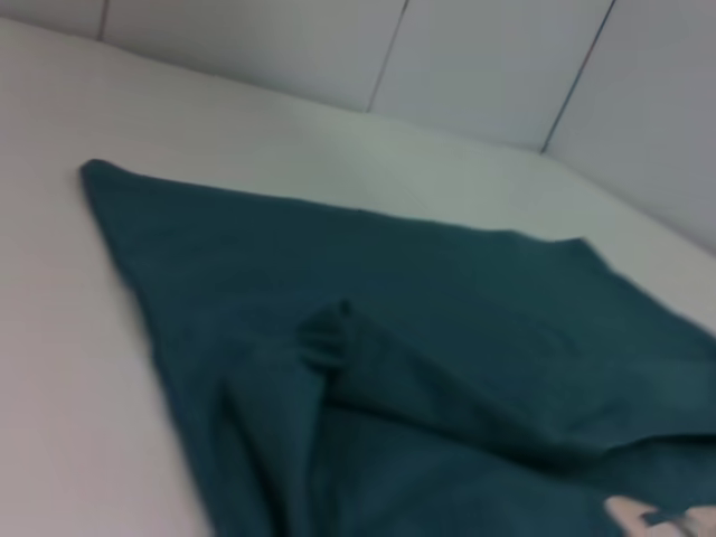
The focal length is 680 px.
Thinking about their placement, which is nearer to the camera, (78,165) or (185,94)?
(78,165)

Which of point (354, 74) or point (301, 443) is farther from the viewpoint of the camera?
point (354, 74)

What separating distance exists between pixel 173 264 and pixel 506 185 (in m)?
0.627

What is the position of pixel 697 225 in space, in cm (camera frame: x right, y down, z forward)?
(51.2, -7.0, 101.7)

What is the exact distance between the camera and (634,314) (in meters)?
0.628

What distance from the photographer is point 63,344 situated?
323 mm

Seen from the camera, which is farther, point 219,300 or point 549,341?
point 549,341

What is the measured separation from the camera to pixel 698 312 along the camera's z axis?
0.715 metres

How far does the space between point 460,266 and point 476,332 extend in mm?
118

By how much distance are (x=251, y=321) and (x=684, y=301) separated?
0.537 m

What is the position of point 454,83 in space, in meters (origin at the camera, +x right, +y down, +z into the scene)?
(0.168, -0.306, 1.102)

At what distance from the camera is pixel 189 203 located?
0.513 m

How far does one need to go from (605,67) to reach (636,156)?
173mm

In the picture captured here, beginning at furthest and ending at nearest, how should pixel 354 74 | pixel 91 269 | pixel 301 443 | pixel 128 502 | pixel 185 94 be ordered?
pixel 354 74 > pixel 185 94 > pixel 91 269 > pixel 301 443 > pixel 128 502

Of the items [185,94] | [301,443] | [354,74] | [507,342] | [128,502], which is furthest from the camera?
[354,74]

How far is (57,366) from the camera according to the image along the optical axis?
1.012 feet

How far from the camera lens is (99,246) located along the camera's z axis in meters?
0.415

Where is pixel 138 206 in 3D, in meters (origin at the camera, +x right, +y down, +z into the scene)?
(-0.147, -0.046, 0.475)

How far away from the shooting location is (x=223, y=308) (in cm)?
39.4

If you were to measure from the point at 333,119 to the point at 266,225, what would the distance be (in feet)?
1.495

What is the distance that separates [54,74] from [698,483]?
0.656 metres

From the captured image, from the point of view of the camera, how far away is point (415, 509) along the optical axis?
0.296m

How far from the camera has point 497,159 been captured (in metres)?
1.077
